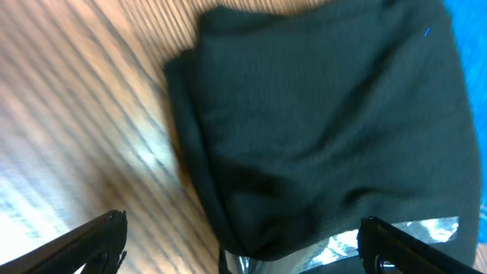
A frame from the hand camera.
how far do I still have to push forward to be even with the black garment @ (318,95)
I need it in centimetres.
Counting only the direction the gripper points, the black garment @ (318,95) is ahead of the jaw tips by 4.8 centimetres.
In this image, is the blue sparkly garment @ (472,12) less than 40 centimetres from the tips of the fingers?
Yes.
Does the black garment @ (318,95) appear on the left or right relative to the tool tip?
Relative to my fingers, the black garment @ (318,95) is on my right.
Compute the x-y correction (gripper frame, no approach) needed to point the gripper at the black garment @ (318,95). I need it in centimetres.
In the gripper frame, pointing the fingers straight at the black garment @ (318,95) calls for a shift of 3.7 centimetres to the right and 3.7 centimetres up.
